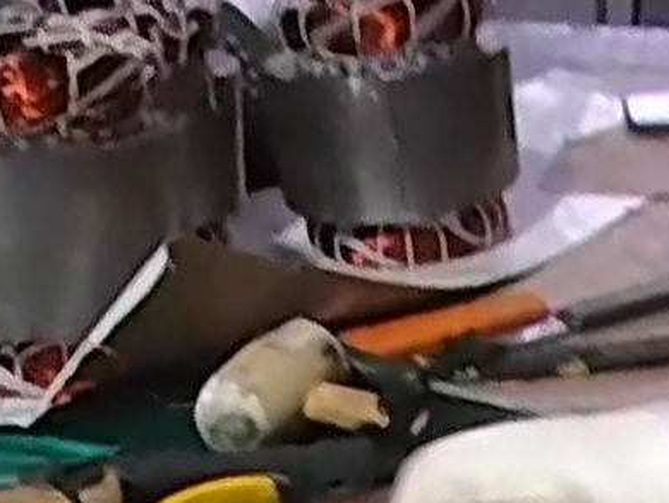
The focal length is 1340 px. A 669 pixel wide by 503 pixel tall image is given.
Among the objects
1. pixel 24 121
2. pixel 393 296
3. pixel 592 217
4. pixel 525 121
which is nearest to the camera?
pixel 24 121

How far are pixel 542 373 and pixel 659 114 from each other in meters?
0.542

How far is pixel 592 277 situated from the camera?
31.47 inches

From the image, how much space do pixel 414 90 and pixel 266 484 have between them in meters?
0.352

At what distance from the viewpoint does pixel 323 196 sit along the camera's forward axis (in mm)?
864

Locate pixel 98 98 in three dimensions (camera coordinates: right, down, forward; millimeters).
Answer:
(-113, -73, 654)

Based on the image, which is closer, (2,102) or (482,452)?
(482,452)

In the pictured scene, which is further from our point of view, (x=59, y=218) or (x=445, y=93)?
(x=445, y=93)

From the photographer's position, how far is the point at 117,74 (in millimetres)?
647

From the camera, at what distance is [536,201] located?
3.077 feet

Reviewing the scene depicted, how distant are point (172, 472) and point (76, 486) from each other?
2.03 inches

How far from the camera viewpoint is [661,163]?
994 millimetres

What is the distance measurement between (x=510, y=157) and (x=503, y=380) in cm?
23.5

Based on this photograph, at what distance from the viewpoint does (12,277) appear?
0.651 meters

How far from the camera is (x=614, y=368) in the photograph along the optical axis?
67.6cm

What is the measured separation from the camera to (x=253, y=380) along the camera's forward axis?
22.86 inches

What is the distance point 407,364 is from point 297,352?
0.069 metres

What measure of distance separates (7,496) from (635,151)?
2.123ft

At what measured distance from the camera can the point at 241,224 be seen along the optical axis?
0.891 meters

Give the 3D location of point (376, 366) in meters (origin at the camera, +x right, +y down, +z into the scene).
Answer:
(0.021, 0.056, 0.651)

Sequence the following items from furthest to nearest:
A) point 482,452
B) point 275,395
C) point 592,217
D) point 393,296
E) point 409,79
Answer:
1. point 592,217
2. point 409,79
3. point 393,296
4. point 275,395
5. point 482,452

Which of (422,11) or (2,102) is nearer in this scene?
(2,102)

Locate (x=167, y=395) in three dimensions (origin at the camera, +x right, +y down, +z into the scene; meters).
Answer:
(-0.080, 0.069, 0.640)
